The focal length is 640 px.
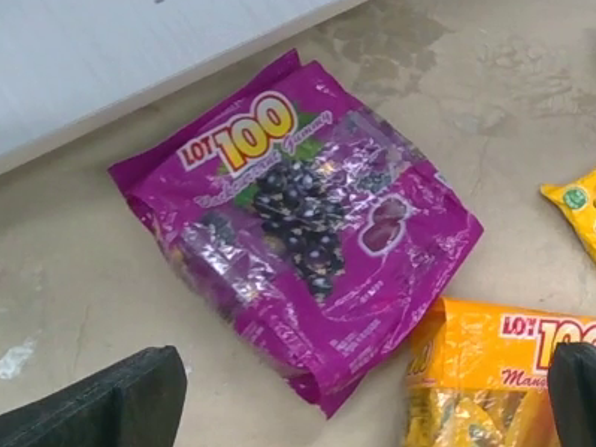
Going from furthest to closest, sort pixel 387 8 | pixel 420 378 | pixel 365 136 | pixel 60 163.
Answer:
pixel 387 8 > pixel 60 163 > pixel 365 136 > pixel 420 378

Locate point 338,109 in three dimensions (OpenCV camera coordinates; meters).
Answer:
(0.024, -0.064, 0.365)

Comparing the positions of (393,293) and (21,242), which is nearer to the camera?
(393,293)

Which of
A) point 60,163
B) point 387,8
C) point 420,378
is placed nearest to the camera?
point 420,378

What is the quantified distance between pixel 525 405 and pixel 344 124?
0.180 m

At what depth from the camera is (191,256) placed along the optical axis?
33.3cm

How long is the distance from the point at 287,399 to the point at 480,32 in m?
0.298

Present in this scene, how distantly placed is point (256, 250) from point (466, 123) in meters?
0.193

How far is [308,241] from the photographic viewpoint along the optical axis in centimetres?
34.9

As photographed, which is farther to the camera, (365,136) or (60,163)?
(60,163)

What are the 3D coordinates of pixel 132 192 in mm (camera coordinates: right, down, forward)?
(-82, -15, 342)

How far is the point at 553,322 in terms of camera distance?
1.062 feet

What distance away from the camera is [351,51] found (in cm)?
44.8

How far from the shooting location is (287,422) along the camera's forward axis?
36.0cm

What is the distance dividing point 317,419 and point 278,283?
0.296 ft

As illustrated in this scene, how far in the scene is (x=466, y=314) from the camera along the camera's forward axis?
12.76 inches

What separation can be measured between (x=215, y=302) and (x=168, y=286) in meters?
0.055

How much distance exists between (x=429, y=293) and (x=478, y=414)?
0.223ft

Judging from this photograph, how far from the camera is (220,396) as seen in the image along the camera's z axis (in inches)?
14.23

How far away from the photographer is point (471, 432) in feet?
1.009

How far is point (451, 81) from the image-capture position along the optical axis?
44.9cm

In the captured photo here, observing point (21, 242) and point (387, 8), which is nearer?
point (21, 242)

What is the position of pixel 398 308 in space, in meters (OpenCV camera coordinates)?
(0.053, 0.045, 0.335)
